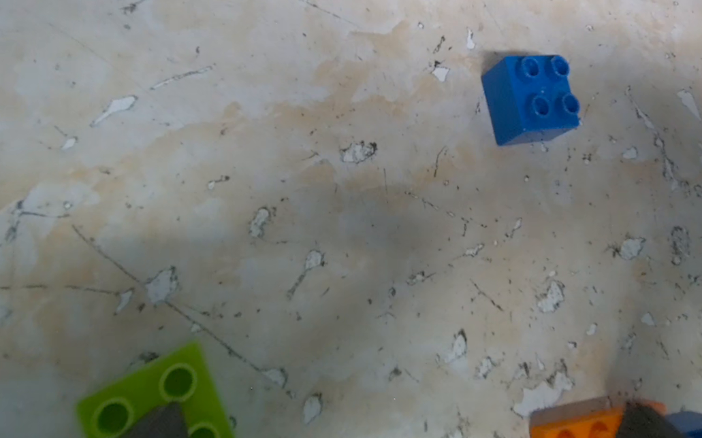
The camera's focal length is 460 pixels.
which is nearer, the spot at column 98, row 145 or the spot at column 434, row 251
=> the spot at column 98, row 145
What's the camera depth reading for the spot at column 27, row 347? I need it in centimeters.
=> 14.0 cm
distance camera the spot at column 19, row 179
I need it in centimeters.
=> 14.5 cm
